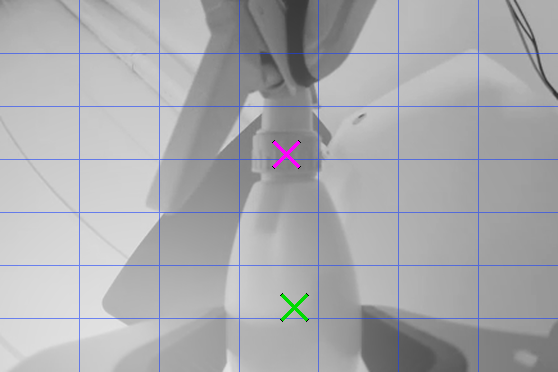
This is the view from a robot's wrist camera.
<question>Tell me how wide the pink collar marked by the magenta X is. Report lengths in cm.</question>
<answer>1.4cm</answer>
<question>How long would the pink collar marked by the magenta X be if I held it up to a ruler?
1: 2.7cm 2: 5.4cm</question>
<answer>1: 2.7cm</answer>
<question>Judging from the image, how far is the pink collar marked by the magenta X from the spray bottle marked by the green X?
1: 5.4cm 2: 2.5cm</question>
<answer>1: 5.4cm</answer>
